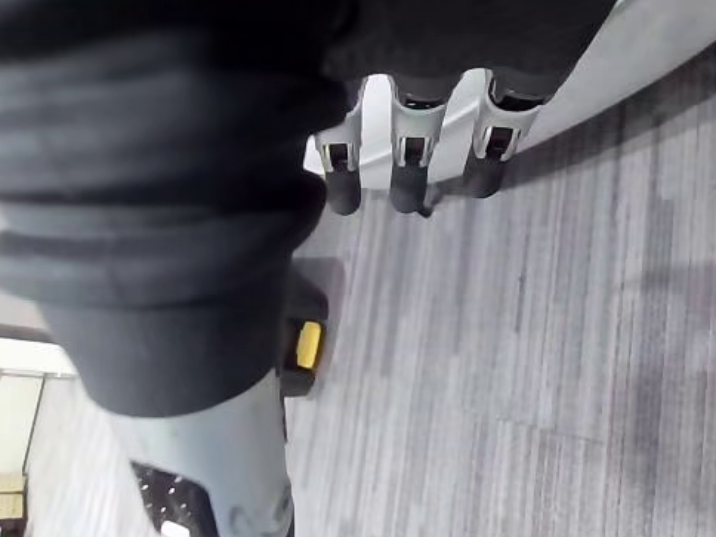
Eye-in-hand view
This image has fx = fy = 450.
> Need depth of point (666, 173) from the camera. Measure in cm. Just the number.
62.0
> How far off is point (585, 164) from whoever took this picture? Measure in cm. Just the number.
71.7
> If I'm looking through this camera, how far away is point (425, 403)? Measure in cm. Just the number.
86.5
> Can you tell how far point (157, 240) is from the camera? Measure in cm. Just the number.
4.8
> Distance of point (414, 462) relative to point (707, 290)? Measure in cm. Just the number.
55.4
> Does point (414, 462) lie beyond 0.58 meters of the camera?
yes
